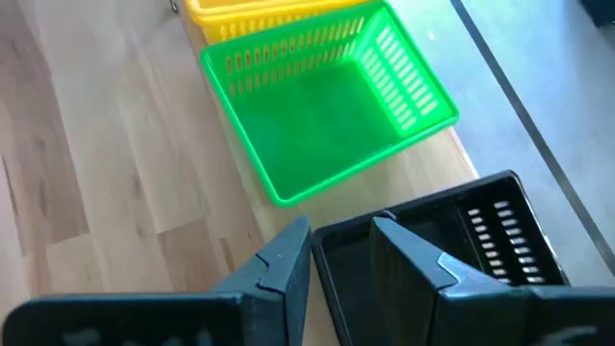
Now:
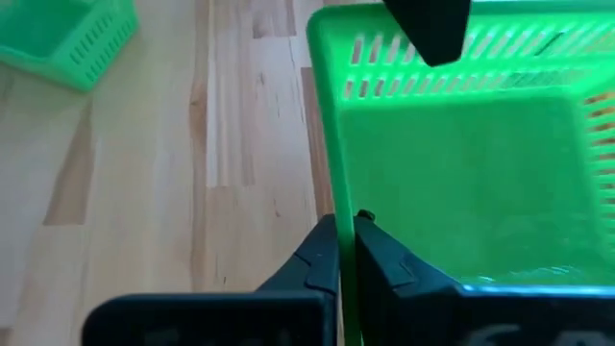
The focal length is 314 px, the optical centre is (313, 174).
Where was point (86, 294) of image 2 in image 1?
out of view
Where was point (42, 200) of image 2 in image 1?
out of view
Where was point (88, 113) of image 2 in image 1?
out of view
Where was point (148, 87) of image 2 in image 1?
out of view
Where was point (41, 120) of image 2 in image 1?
out of view
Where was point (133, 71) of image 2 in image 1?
out of view
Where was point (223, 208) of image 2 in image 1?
out of view
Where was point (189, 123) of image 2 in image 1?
out of view
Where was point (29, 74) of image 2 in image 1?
out of view
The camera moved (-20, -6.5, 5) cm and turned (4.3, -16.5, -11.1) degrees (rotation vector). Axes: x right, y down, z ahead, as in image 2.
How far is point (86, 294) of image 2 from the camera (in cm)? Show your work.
Match in image 1: out of view, so can't triangulate
Estimated depth ≈ 22.2 cm
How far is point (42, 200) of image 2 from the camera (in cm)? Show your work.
Match in image 1: out of view, so can't triangulate
Estimated depth ≈ 24.5 cm
